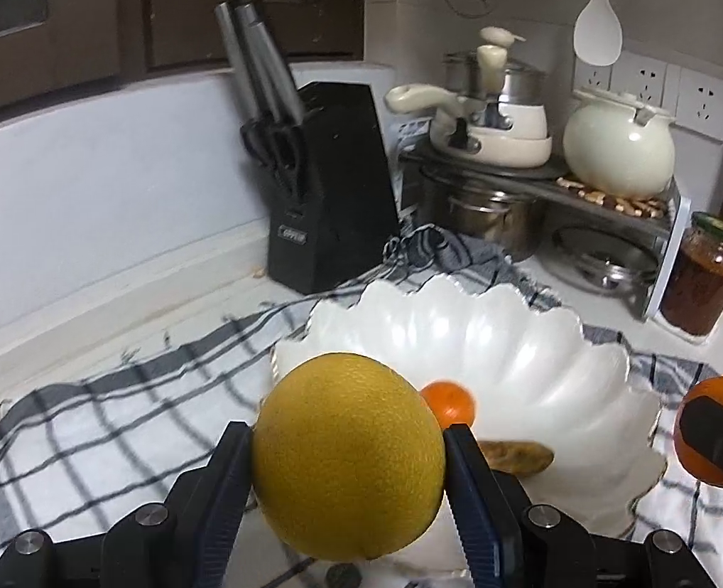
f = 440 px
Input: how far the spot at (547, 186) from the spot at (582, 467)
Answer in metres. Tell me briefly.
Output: The real-world distance between the spot at (547, 186) and the spot at (582, 467) is approximately 0.35m.
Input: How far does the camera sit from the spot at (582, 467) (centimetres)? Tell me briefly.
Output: The camera is separated from the spot at (582, 467) by 28cm.
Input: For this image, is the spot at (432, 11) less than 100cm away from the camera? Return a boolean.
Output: true
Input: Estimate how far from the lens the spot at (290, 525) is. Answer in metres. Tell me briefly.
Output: The camera sees the spot at (290, 525) at a depth of 0.09m.
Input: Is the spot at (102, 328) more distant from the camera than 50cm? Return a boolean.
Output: false
